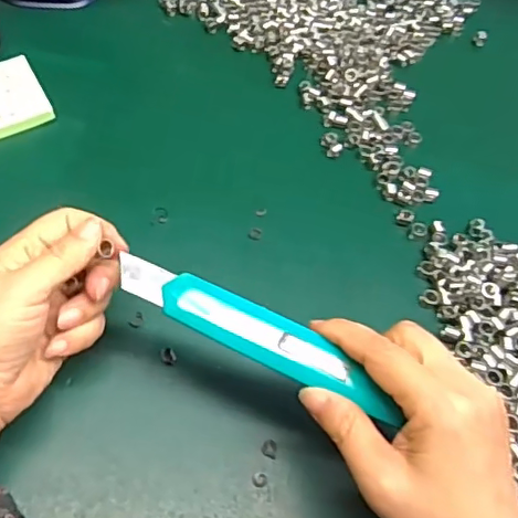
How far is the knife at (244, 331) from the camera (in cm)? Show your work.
Opposite edges: (120, 267), (398, 407)
Physical span across the line of sight ≈ 15.2 cm
Span in the image = √((398 - 120)² + (407 - 267)²) = 311 px
Focal length ≈ 610 px
Depth = focal length · physical span / span in the image = 610 · 15.2 / 311 = 29.8 cm
